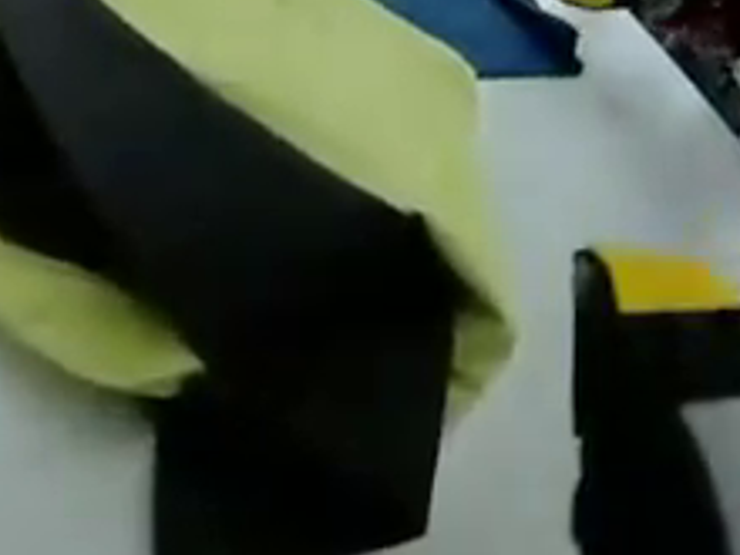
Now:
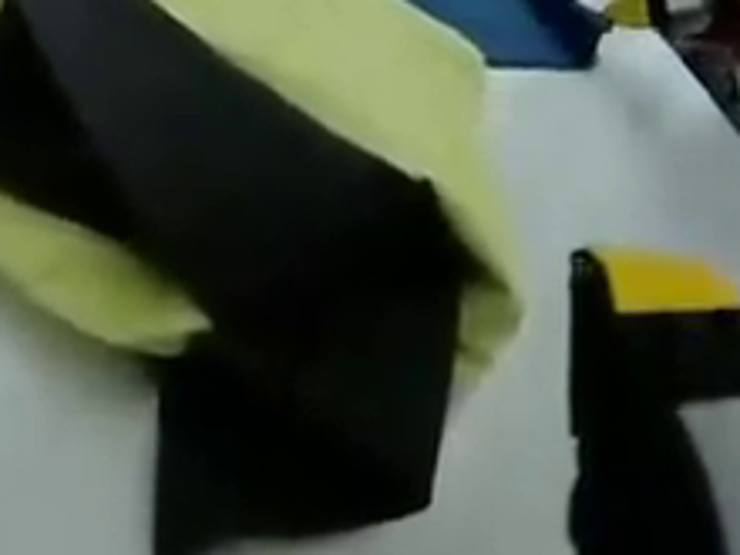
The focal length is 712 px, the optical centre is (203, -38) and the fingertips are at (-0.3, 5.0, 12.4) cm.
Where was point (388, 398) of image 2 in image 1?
[381, 428]
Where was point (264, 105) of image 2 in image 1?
[249, 136]
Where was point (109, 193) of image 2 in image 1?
[92, 221]
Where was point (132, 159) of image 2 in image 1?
[115, 187]
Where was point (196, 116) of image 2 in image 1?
[180, 143]
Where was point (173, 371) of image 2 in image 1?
[168, 412]
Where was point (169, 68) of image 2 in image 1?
[153, 99]
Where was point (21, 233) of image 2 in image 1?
[10, 274]
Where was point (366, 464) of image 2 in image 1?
[361, 493]
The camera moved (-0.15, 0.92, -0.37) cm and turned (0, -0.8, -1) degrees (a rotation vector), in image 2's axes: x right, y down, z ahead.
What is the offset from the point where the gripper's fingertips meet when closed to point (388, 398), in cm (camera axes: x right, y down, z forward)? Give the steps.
Same point in image 1: (381, 428)
Lens distortion: too large to triangulate
Estimated depth ≈ 15.8 cm
Right of the camera ≈ 4.9 cm
Down from the camera ≈ 11.5 cm
From the fingertips = (right, down, depth) - fingertips = (4.9, 11.5, 15.8) - (-0.3, 5.0, 12.4) = (5.2, 6.5, 3.4) cm
If I closed now, would that point be between the fingertips? no
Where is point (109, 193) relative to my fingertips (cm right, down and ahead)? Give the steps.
Same point in image 1: (92, 221)
Lens distortion: too large to triangulate
Estimated depth ≈ 19.0 cm
Right of the camera ≈ -2.6 cm
Down from the camera ≈ 6.4 cm
From the fingertips = (right, down, depth) - fingertips = (-2.6, 6.4, 19.0) - (-0.3, 5.0, 12.4) = (-2.3, 1.4, 6.6) cm
If I closed now, would that point be between the fingertips? no
